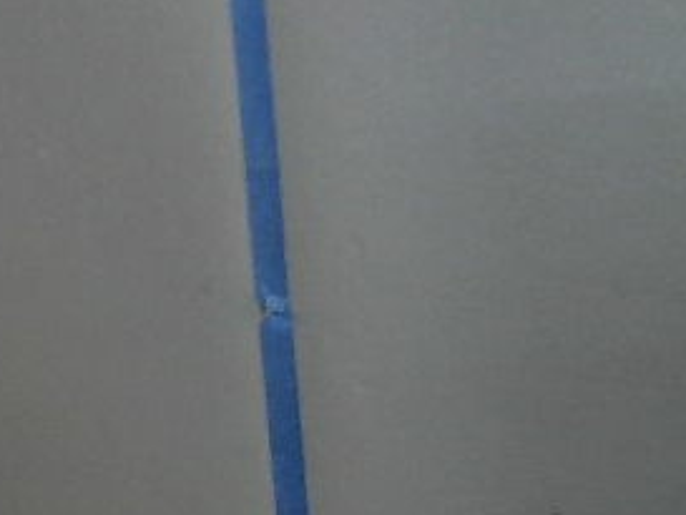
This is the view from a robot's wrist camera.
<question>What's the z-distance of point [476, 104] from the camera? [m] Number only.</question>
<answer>0.353</answer>
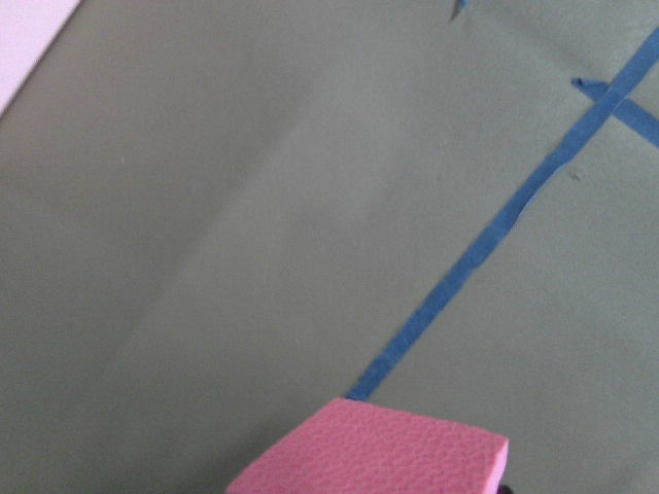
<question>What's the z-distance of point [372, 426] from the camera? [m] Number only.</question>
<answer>0.145</answer>
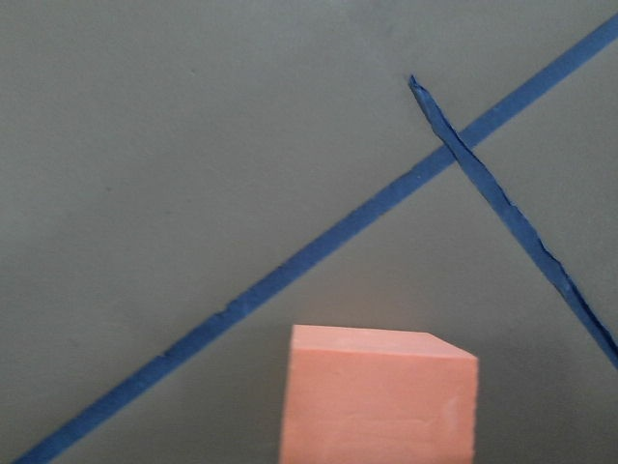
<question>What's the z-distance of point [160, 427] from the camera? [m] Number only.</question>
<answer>0.203</answer>
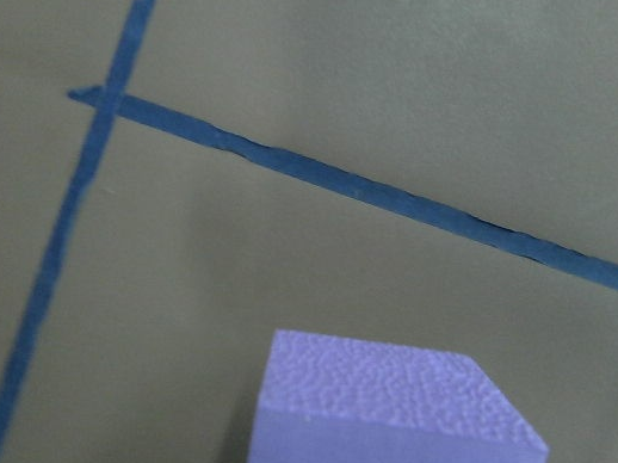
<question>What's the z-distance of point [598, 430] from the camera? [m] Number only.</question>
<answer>0.229</answer>
